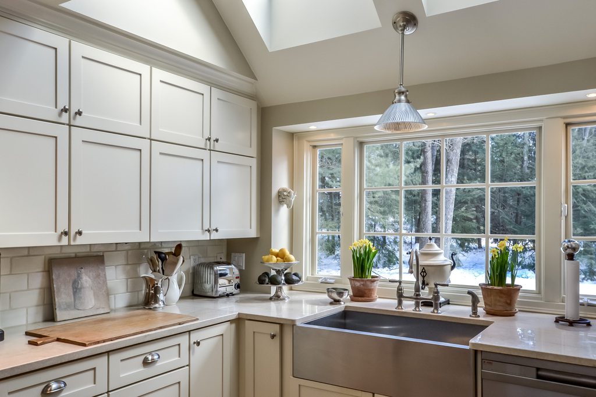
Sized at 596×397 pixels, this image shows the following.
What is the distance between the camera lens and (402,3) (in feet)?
8.12

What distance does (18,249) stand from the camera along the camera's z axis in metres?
2.28

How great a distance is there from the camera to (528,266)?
112 inches

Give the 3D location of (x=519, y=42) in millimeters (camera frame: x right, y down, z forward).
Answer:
(1149, -808, 2463)

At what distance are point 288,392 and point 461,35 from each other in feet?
6.98

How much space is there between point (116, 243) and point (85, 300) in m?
0.33

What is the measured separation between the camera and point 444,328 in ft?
8.64

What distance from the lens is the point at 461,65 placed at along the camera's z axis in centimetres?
268

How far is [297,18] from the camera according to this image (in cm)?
294

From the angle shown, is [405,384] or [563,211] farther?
[563,211]

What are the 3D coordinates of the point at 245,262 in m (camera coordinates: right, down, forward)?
(-0.39, 0.48, 3.52)

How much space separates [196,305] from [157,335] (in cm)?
69

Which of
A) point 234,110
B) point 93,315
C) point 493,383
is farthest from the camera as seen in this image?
point 234,110

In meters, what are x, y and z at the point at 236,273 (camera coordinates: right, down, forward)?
(-0.43, 0.53, 3.31)

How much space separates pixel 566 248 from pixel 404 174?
115 centimetres

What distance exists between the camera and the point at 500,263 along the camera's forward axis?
8.60ft

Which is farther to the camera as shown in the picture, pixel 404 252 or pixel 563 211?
pixel 404 252

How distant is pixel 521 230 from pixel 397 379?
1.27 meters

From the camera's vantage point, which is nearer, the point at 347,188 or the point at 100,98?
the point at 100,98

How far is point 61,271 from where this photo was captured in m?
2.43

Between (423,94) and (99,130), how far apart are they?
184 cm

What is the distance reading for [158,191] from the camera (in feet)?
8.71

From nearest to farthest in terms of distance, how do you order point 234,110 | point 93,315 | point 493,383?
1. point 493,383
2. point 93,315
3. point 234,110
